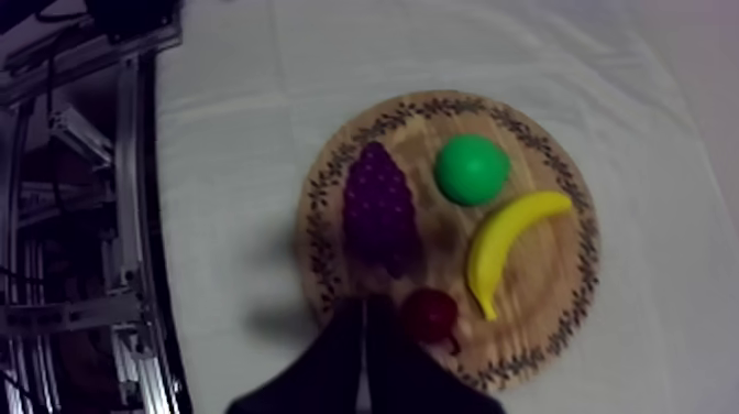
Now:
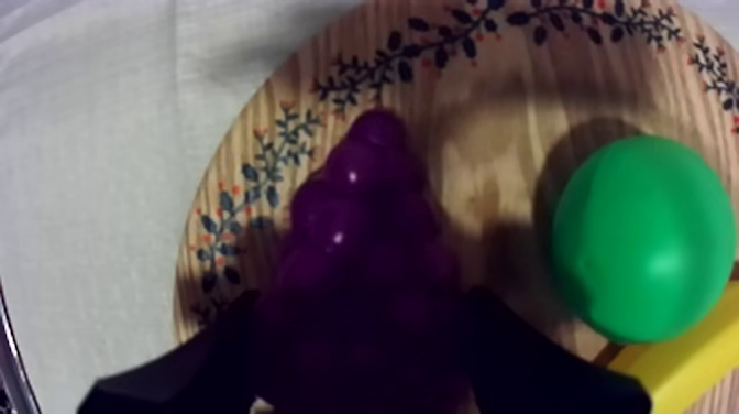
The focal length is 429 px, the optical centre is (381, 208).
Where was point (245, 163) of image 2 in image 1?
[328, 162]
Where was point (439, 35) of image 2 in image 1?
[392, 119]
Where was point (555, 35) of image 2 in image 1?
[433, 115]
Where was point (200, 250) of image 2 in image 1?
[310, 193]
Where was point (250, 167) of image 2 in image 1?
[330, 163]
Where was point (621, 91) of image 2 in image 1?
[461, 131]
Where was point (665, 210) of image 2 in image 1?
[466, 148]
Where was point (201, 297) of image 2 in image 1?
[310, 212]
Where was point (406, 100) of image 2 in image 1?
[384, 141]
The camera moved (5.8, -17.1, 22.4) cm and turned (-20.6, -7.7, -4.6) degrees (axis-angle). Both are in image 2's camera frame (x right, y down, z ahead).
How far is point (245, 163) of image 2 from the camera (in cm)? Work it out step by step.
Match in image 1: (328, 162)
Lens distortion: small
Corrected for the turn = (328, 162) rotated by (20.6, 7.7, 4.6) degrees = (395, -9)
Shift in y = -9 - 163 = -172 px
Pixels from centre = -9 - 208 = -217 px
Depth = (focal length * move down - pixels from centre * move ahead) / shift = (429 * (-17.1) - (-217) * 22.4) / (-172) = (-7335.9 - (-4860.8)) / (-172) = -2475.1 / (-172) = 14.4 cm
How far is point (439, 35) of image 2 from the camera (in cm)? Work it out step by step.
Match in image 1: (392, 119)
Lens distortion: too large to triangulate
Depth by eye ≈ 13.8 cm
